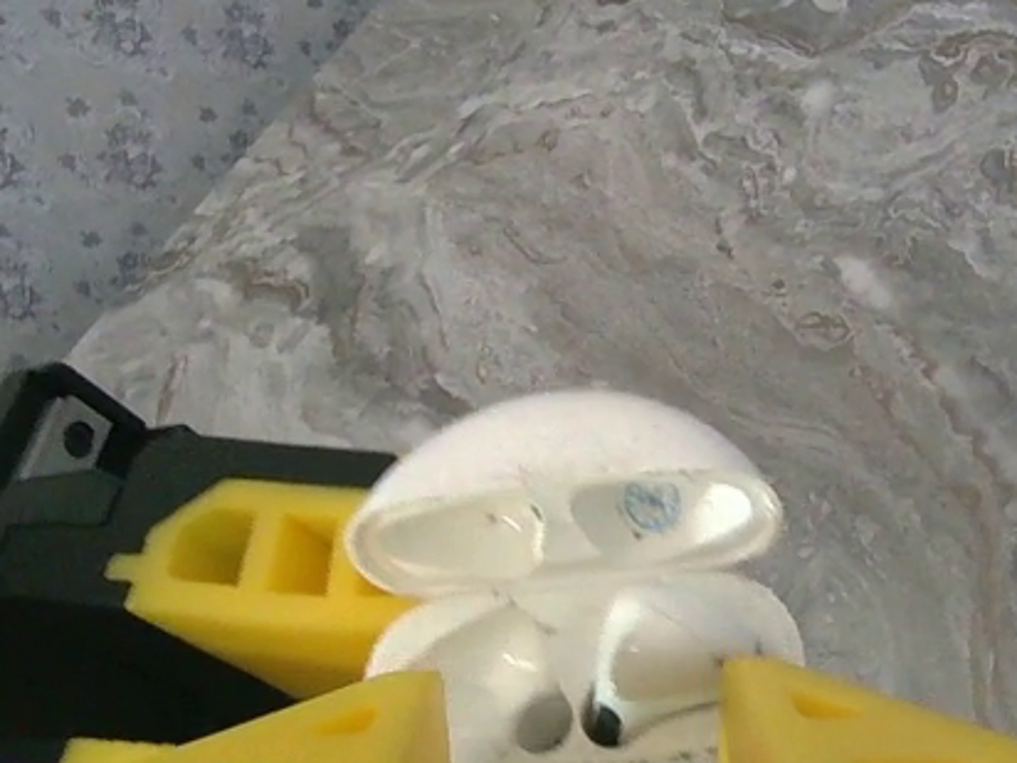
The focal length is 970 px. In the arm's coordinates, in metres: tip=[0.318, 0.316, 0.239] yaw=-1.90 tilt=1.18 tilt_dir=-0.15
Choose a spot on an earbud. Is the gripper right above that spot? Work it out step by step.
Earbud: at (620, 687)
Where the gripper would land: (602, 725)
Error right in the picture ~ 0.003 m
Error up in the picture ~ 0.002 m
Picture right, in the arm's axes = (cos(yaw), sin(yaw)) = (cos(-1.90), sin(-1.90)) = (-0.323, -0.946)
Picture up, in the arm's axes = (-sin(yaw), cos(yaw)) = (0.946, -0.323)
Move = error right * picture right + error up * picture up = 0.003 * (-0.323, -0.946) + 0.002 * (0.946, -0.323) = (0.001, -0.003) m
Goal = tip + move = (0.318, 0.316) + (0.001, -0.003) = (0.319, 0.313) m
Length of the move = sqrt(0.001**2 + (-0.003)**2) = 0.003 m
Lined up (within 0.02 m)? 0.003 < 0.02, so yes
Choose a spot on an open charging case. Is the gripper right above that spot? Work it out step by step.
Open charging case: at (485, 655)
Where the gripper would land: (602, 725)
Error right in the picture ~ -0.013 m
Error up in the picture ~ 0.009 m
Picture right, in the arm's axes = (cos(yaw), sin(yaw)) = (cos(-1.90), sin(-1.90)) = (-0.323, -0.946)
Picture up, in the arm's axes = (-sin(yaw), cos(yaw)) = (0.946, -0.323)
Move = error right * picture right + error up * picture up = -0.013 * (-0.323, -0.946) + 0.009 * (0.946, -0.323) = (0.013, 0.009) m
Goal = tip + move = (0.318, 0.316) + (0.013, 0.009) = (0.331, 0.325) m
Length of the move = sqrt(0.013**2 + 0.009**2) = 0.016 m
Lined up (within 0.02 m)? 0.016 < 0.02, so yes
